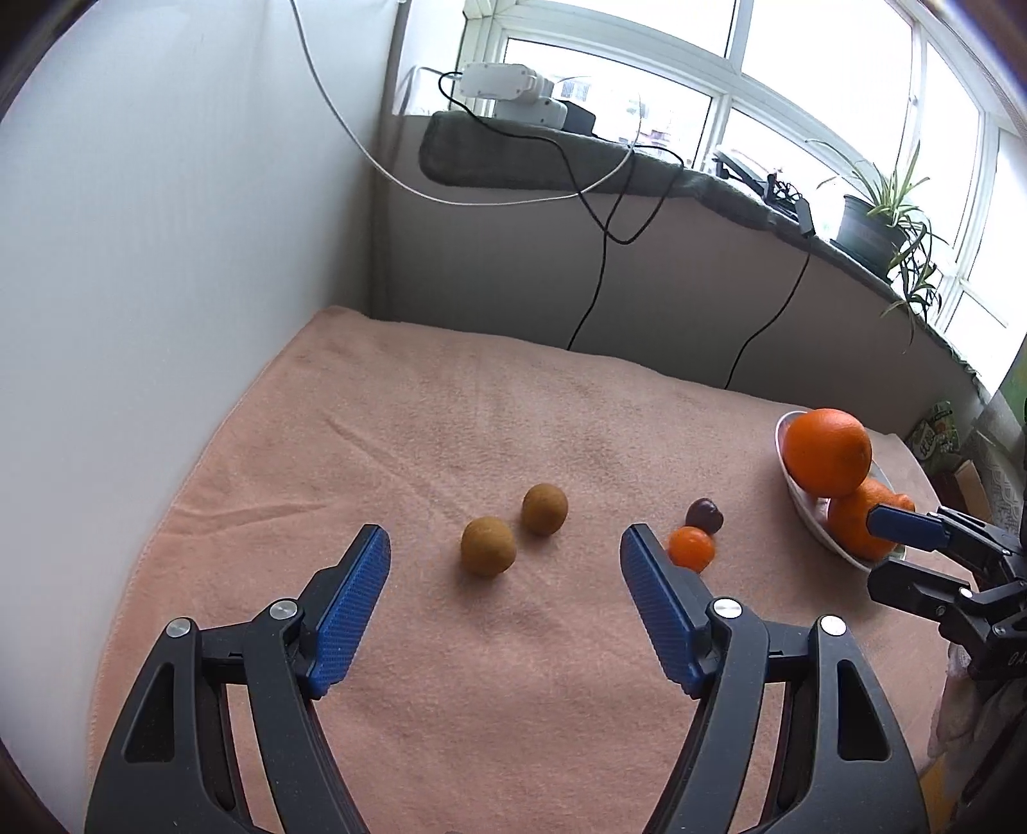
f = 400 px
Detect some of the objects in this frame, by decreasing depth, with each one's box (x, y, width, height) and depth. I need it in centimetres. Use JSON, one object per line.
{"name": "white bowl", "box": [775, 411, 131, 163], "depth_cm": 24.4}
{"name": "dark purple round fruit", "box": [685, 498, 39, 38], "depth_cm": 21.6}
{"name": "brown round fruit", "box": [521, 483, 47, 53], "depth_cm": 20.1}
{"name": "large orange fruit", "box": [781, 409, 91, 89], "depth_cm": 19.6}
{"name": "small orange fruit", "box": [667, 526, 49, 47], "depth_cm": 19.4}
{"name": "brown round fruit", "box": [460, 516, 56, 62], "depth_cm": 17.0}

